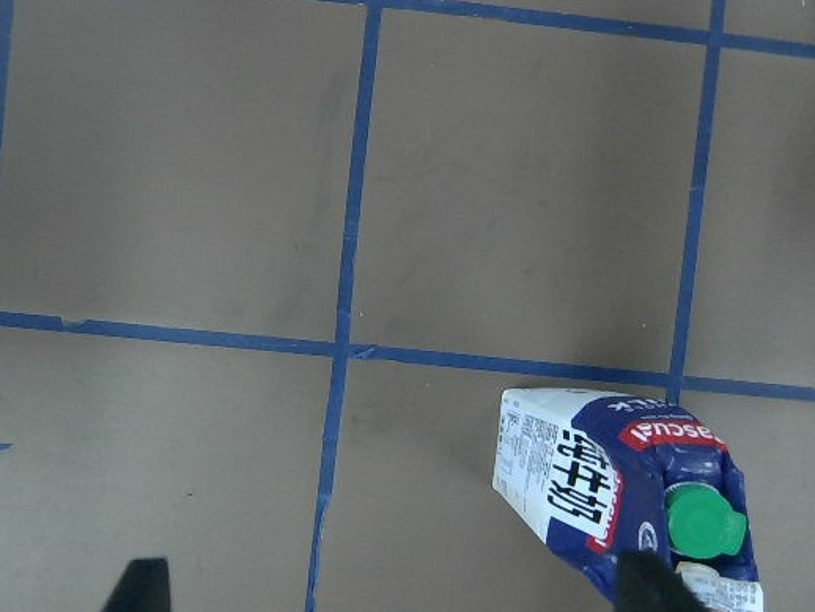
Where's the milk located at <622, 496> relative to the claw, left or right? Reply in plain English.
In this image, the milk located at <622, 496> sits on the gripper's right.
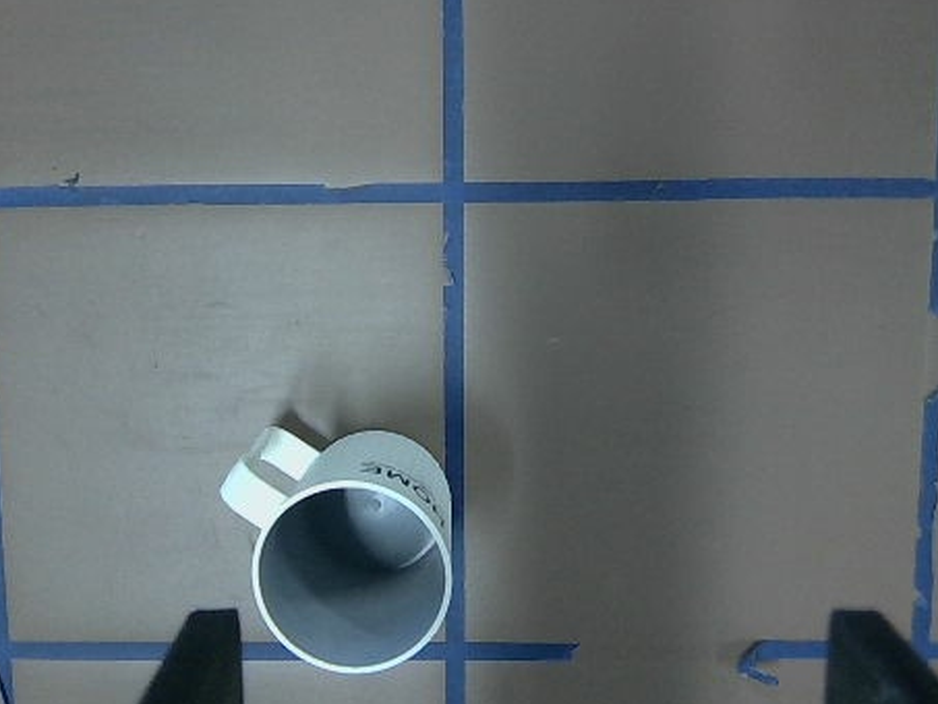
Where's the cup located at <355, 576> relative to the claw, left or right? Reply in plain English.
In this image, the cup located at <355, 576> sits on the gripper's left.
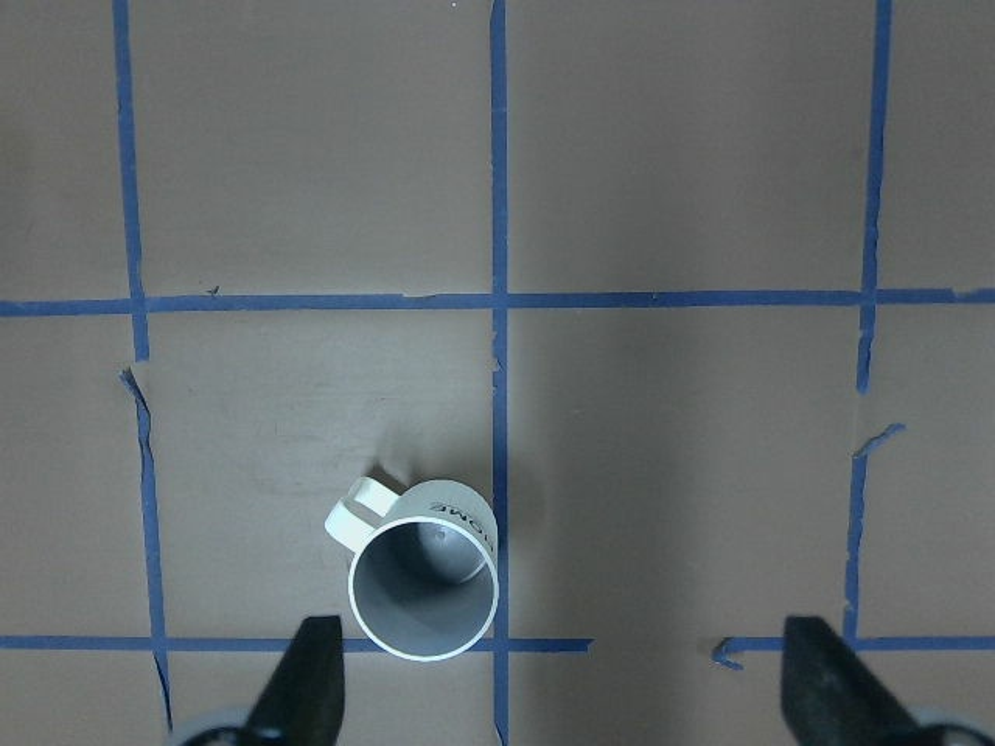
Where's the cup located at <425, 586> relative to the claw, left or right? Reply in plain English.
In this image, the cup located at <425, 586> sits on the gripper's left.
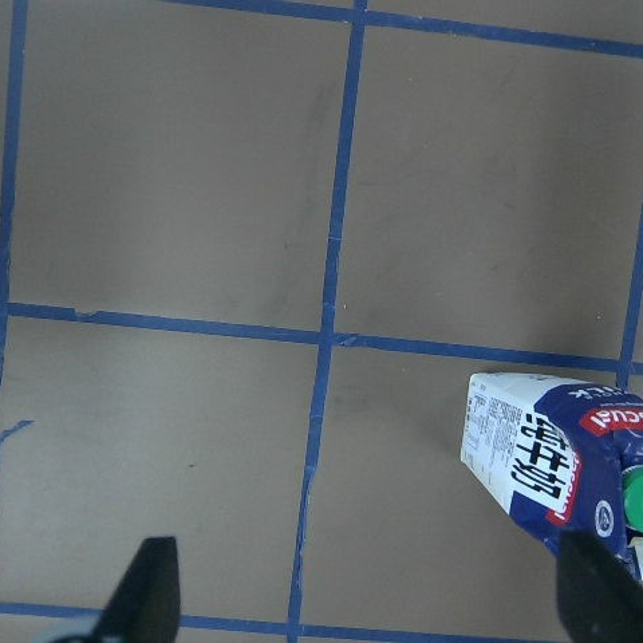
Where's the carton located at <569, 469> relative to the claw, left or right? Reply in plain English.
In this image, the carton located at <569, 469> sits on the gripper's right.
